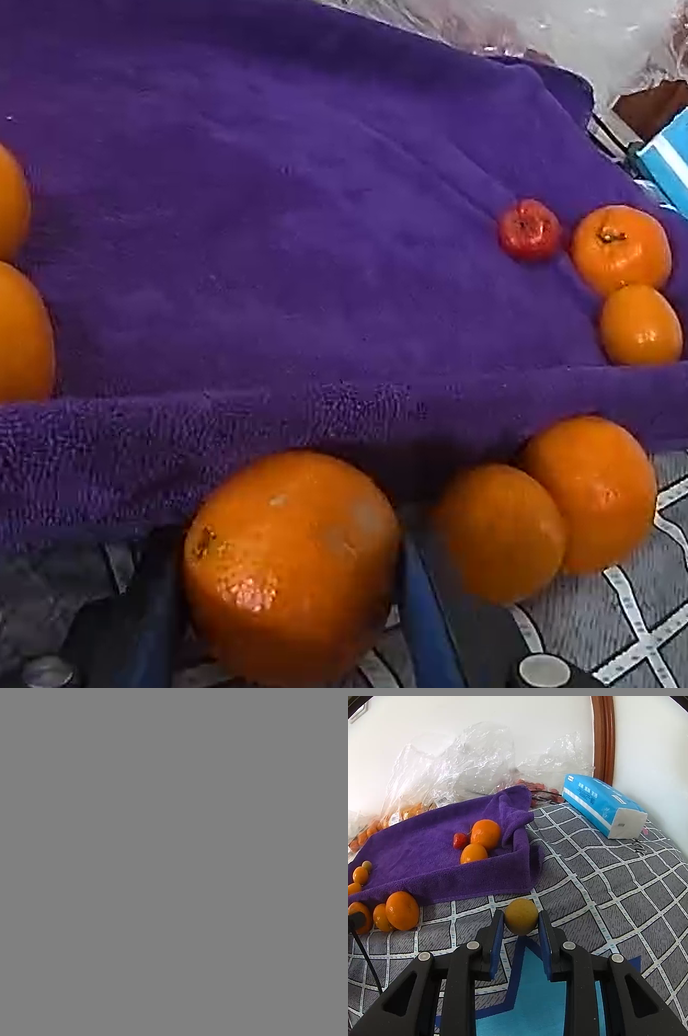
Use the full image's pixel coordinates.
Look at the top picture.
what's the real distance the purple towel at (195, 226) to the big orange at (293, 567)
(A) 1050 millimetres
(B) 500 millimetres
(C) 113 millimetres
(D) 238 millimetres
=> C
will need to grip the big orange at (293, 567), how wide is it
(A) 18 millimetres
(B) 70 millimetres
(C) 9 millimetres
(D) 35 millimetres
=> D
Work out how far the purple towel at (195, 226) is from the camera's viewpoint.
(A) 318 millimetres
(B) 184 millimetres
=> B
